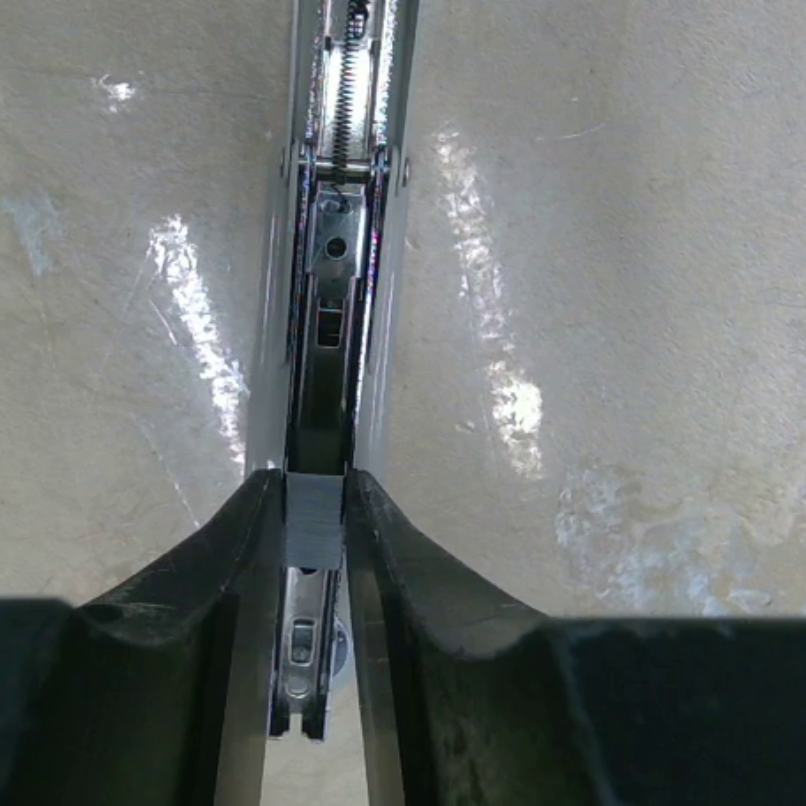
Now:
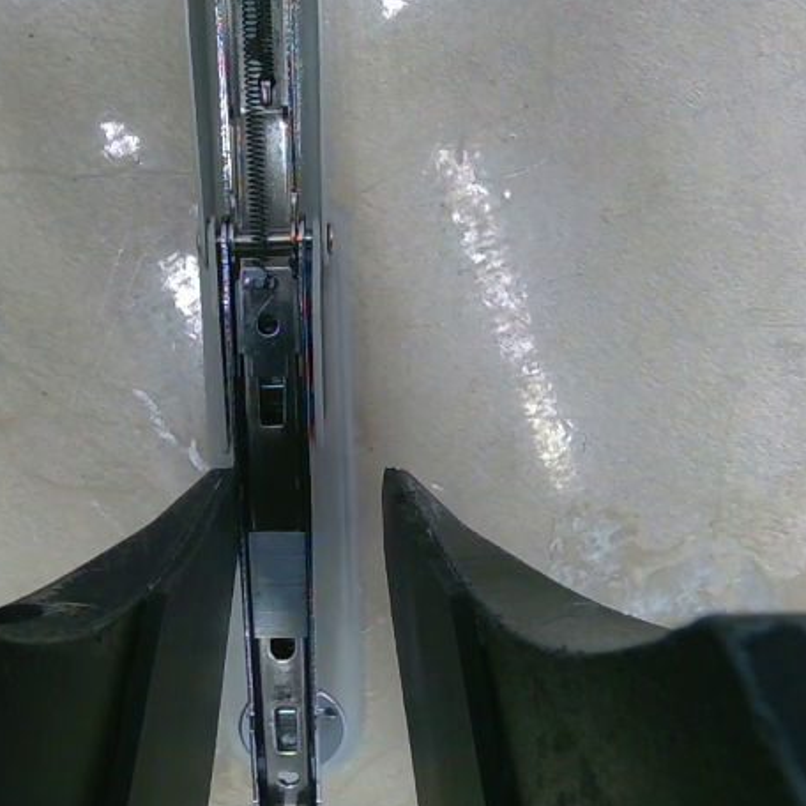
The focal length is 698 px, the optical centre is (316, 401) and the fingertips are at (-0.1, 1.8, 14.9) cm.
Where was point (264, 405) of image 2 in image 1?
[321, 326]
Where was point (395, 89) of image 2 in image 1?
[471, 40]
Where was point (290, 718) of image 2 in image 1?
[306, 632]
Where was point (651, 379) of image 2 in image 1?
[672, 345]
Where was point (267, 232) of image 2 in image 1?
[347, 158]
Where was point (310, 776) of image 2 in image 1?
[318, 691]
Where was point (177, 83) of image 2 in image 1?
[264, 9]
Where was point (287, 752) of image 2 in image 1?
[299, 663]
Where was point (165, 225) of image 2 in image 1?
[235, 148]
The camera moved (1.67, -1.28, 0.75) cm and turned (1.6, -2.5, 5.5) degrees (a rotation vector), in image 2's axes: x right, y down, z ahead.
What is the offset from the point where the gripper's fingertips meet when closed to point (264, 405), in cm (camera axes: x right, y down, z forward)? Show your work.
In image 1: (321, 326)
Lens distortion: small
With the camera's turn undone = (321, 326) rotated by (-1.6, 2.5, -5.5) degrees = (345, 344)
Shift in x = 345 − 264 = 81 px
Pixels from centre = 345 − 316 = 29 px
Depth = (focal length × move right − pixels from centre × move ahead) / shift = (698 × 1.67 − 29 × 0.75) / 81 = (1165.66 − 21.75) / 81 = 1143.91 / 81 = 14.1 cm
Right of the camera = (x − centre x) × depth / focal length = (264 − 316) × 14.1 / 698 = -1.1 cm
Down from the camera = (y − centre y) × depth / focal length = (405 − 401) × 14.1 / 698 = 0.1 cm
Offset = (right, down, depth) − fingertips = (-1.1, 0.1, 14.1) − (-0.1, 1.8, 14.9) = (-1.0, -1.7, -0.8) cm
Would the fingertips close on that exact spot? maybe
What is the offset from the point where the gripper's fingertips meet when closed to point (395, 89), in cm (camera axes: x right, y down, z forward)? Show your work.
In image 1: (471, 40)
Lens distortion: small
With the camera's turn undone = (471, 40) rotated by (-1.6, 2.5, -5.5) degrees = (466, 47)
Shift in x = 466 − 395 = 71 px
Pixels from centre = 466 − 316 = 150 px
Depth = (focal length × move right − pixels from centre × move ahead) / shift = (698 × 1.67 − 150 × 0.75) / 71 = (1165.66 − 112.5) / 71 = 1053.16 / 71 = 14.8 cm
Right of the camera = (x − centre x) × depth / focal length = (395 − 316) × 14.8 / 698 = 1.7 cm
Down from the camera = (y − centre y) × depth / focal length = (89 − 401) × 14.8 / 698 = -6.6 cm
Offset = (right, down, depth) − fingertips = (1.7, -6.6, 14.8) − (-0.1, 1.8, 14.9) = (1.8, -8.4, -0.1) cm
Would the fingertips close on that exact spot? no
